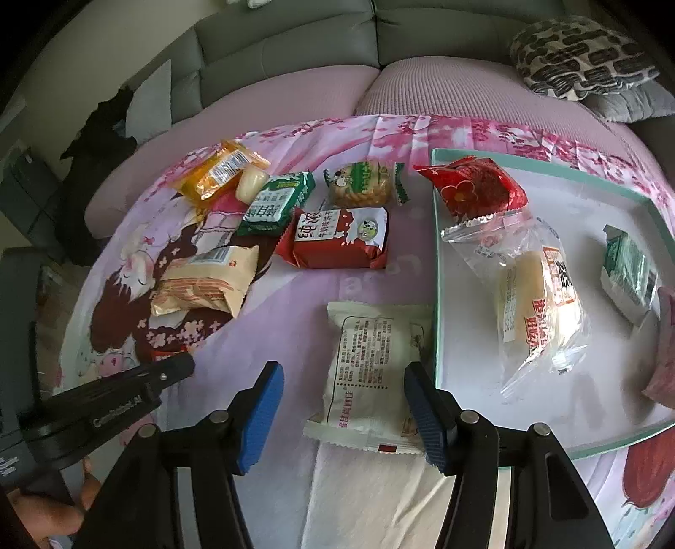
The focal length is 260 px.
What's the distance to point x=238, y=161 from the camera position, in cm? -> 24.7
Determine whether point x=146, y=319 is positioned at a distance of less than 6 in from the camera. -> no
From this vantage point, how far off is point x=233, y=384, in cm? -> 16.3
